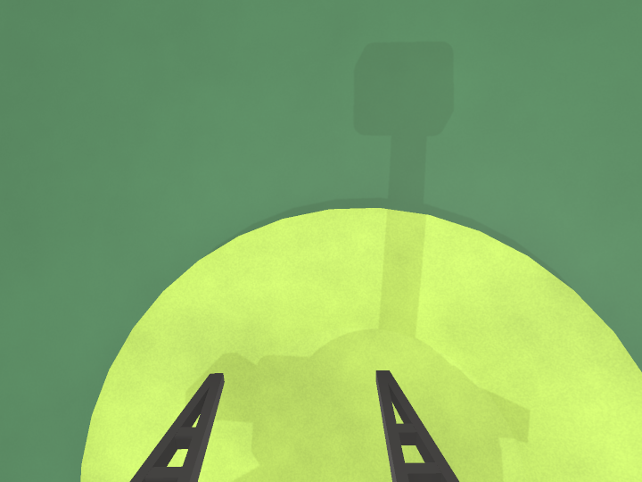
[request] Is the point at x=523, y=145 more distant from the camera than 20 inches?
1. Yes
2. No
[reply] 2
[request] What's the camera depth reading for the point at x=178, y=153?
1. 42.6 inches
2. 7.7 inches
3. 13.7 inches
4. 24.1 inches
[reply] 2
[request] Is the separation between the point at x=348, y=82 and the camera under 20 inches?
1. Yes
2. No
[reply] 1
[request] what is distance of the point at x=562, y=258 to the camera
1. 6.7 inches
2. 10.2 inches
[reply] 1
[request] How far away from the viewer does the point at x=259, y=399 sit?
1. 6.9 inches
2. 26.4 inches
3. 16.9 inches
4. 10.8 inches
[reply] 1
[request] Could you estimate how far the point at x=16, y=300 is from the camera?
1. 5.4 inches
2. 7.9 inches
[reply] 2
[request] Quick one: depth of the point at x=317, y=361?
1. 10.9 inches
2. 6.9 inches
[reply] 2
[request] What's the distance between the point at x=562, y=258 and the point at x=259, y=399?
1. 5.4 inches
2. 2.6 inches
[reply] 1
